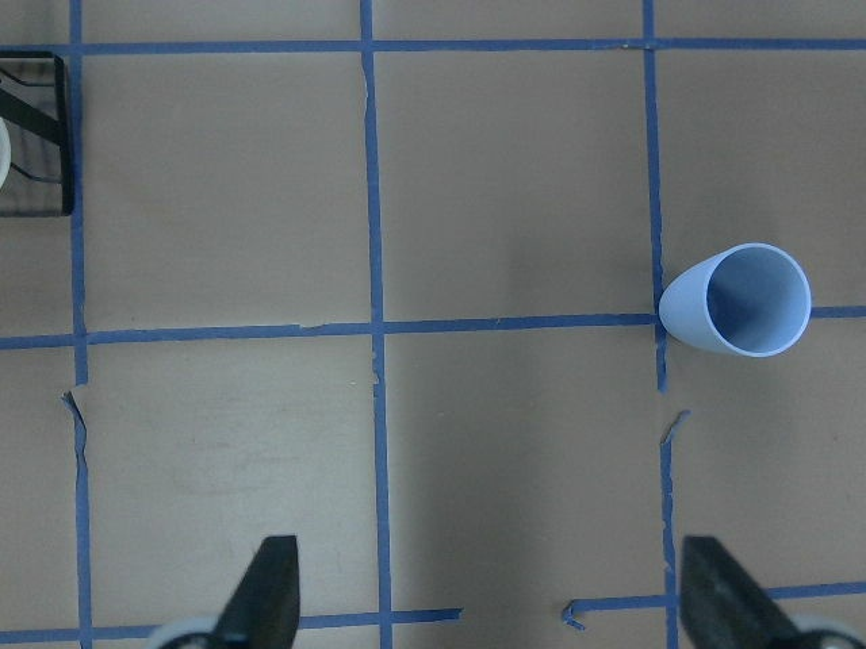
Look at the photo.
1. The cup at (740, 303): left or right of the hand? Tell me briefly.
I'd say right.
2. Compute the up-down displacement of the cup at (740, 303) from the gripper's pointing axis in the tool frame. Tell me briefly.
You need 1.6 inches up.
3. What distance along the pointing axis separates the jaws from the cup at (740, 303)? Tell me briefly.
The cup at (740, 303) is 13.7 inches ahead.
